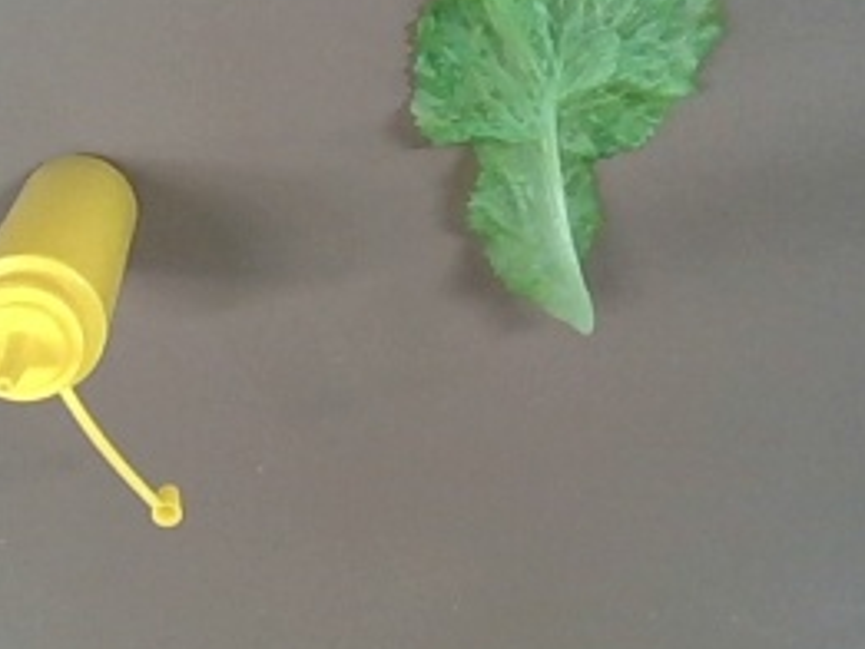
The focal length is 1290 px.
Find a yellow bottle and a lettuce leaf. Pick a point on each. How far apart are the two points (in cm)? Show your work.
Yellow bottle: at (38, 296), depth ≈ 38.5 cm
Lettuce leaf: at (568, 31), depth ≈ 49.5 cm
Difference across the image ≈ 20.6 cm
Depth difference = 49.5 − 38.5 = 11.0 cm
Total distance = √(difference across the image² + depth difference²) = √(20.6² + 11.0²) = 23.4 cm
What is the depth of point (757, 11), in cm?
51.8
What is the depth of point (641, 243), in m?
0.549
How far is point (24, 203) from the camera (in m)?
0.464
